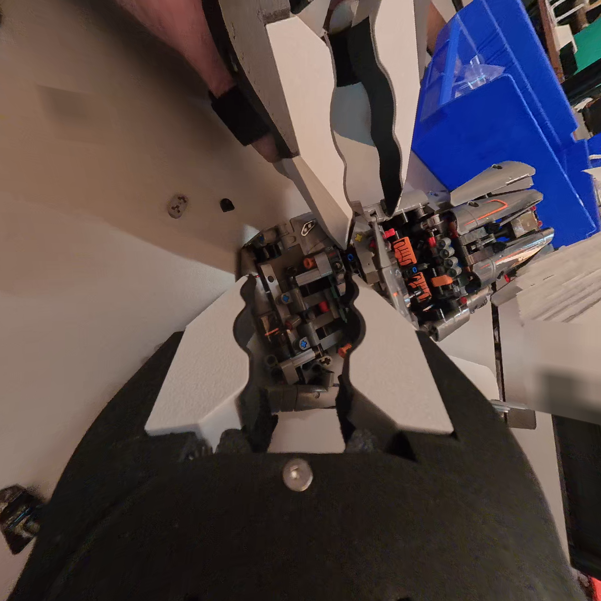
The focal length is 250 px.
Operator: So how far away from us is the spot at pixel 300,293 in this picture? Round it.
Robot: 16 centimetres
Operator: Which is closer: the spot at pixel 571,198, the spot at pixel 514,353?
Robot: the spot at pixel 571,198
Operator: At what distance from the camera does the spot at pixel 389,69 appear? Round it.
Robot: 12 centimetres
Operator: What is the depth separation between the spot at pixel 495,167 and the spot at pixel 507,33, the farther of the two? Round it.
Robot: 11 centimetres
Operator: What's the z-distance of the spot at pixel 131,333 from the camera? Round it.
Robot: 13 centimetres
